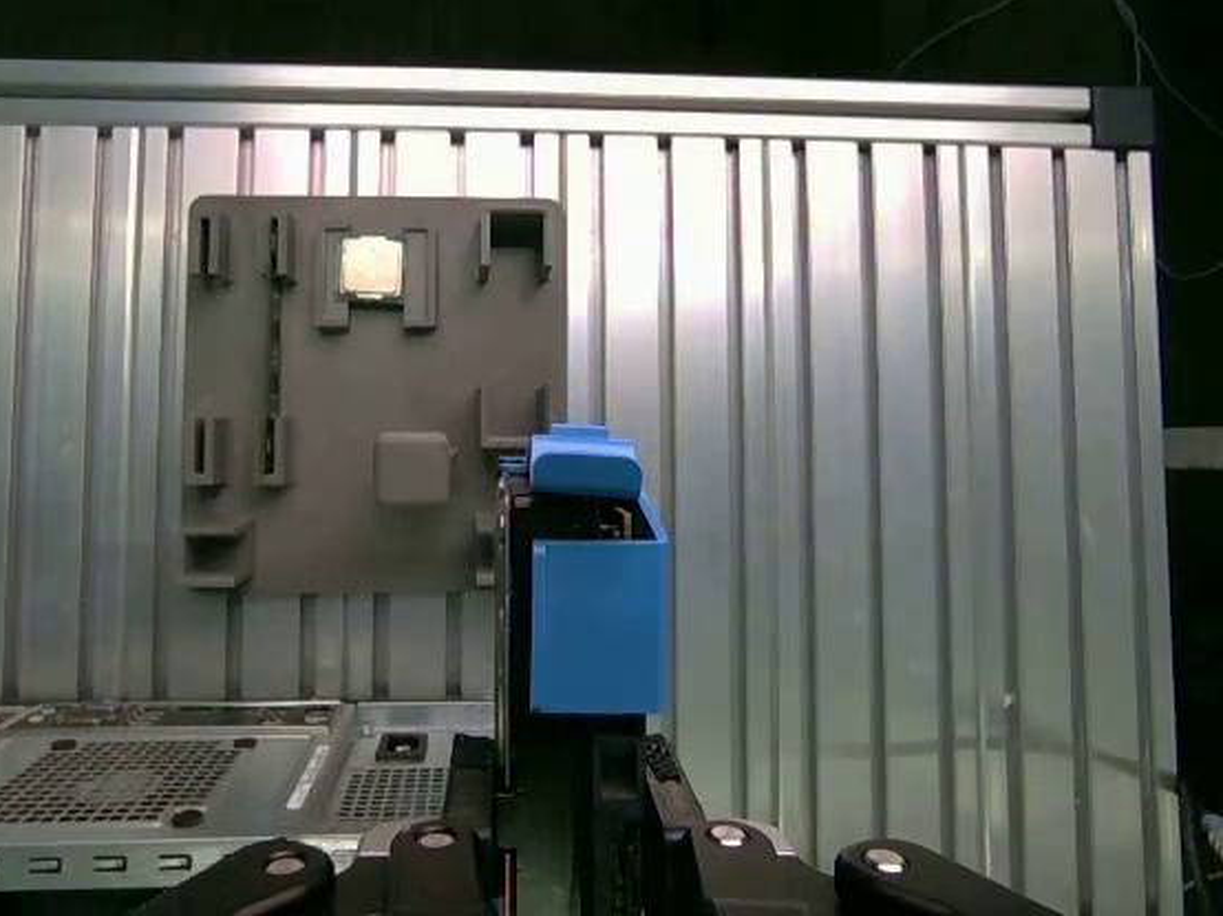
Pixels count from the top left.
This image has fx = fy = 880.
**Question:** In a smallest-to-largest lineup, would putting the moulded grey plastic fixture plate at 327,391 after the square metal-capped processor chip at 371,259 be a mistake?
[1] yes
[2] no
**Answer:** [2] no

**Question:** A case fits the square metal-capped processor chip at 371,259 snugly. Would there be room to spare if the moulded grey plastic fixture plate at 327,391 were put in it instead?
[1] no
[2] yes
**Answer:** [1] no

